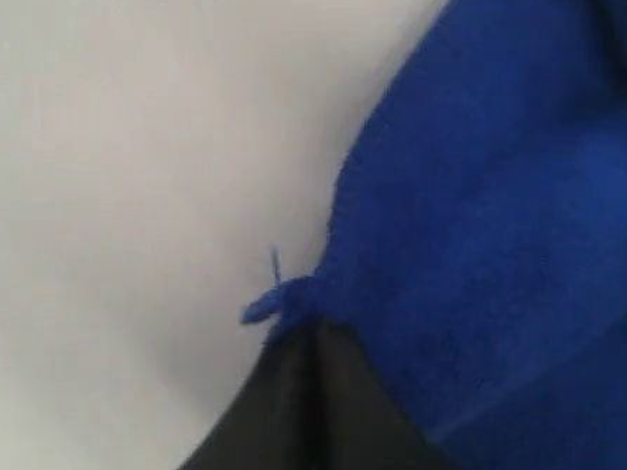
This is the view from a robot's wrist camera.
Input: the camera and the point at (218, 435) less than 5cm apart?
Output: no
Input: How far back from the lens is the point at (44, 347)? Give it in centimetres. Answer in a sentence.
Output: It's 17.4cm away.
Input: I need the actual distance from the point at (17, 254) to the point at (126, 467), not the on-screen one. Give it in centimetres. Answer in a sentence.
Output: It's about 5.9cm.
